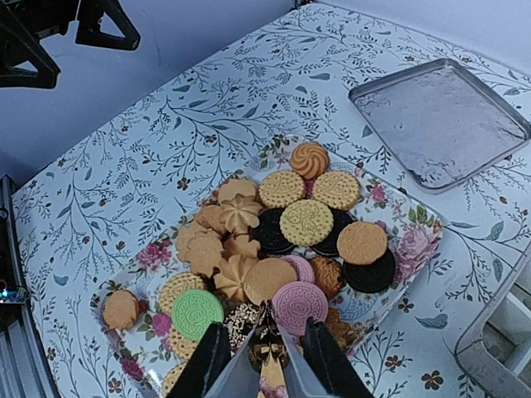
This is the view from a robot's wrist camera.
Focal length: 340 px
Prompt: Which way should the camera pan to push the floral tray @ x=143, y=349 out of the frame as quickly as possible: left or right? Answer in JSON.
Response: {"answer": "right"}

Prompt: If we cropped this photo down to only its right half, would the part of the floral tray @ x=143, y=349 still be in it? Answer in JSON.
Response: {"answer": "no"}

